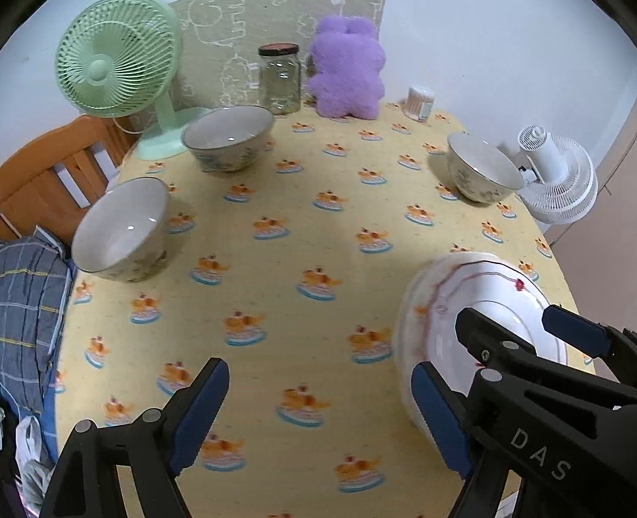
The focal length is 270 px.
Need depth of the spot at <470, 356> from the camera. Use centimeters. About 19.8 cm
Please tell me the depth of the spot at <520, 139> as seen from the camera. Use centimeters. About 49.1 cm
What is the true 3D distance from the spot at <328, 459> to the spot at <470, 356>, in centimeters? About 15.1 cm
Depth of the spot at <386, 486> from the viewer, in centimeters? About 15.5 cm
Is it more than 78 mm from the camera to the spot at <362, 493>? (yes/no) Yes
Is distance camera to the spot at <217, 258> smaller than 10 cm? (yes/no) No
